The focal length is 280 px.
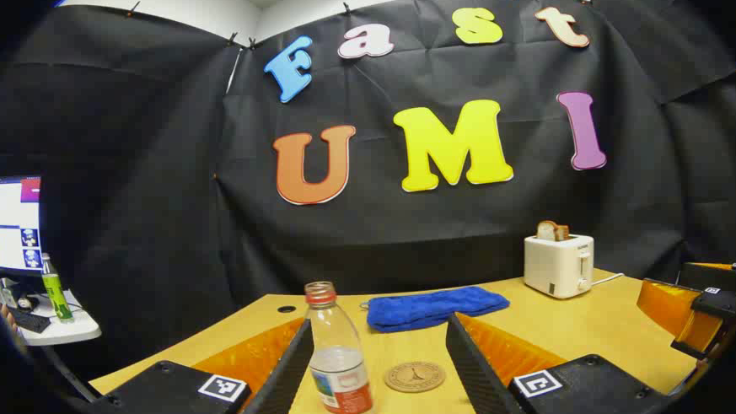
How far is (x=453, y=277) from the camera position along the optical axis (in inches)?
28.84

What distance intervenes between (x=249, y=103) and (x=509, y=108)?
0.92 metres

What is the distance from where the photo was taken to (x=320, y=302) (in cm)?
21.3

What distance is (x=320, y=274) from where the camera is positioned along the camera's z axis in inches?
32.06

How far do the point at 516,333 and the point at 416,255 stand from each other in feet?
1.33

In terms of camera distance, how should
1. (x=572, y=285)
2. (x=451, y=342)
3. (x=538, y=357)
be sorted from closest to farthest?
(x=538, y=357) → (x=451, y=342) → (x=572, y=285)

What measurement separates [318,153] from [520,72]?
75.7cm

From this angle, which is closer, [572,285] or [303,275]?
[572,285]

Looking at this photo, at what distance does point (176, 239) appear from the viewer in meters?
0.69

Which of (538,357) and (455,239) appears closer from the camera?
(538,357)

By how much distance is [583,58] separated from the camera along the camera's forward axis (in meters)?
0.55

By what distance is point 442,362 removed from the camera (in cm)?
33.3

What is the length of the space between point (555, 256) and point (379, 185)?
0.52m

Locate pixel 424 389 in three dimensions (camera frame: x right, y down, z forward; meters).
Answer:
(0.069, 0.269, 0.268)

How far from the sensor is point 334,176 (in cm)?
81.8

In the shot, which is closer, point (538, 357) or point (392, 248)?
point (538, 357)

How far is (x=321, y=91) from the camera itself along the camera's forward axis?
864 millimetres

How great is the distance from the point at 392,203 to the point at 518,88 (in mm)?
605

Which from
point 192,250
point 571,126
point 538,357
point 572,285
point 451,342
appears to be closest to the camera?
point 538,357

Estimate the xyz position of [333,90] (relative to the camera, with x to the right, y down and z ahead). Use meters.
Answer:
(-0.124, -0.458, 0.852)

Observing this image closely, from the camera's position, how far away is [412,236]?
742mm

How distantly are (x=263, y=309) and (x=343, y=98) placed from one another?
2.553 ft

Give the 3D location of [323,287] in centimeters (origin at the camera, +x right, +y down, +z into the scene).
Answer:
(-4.0, 8.0, 22.3)
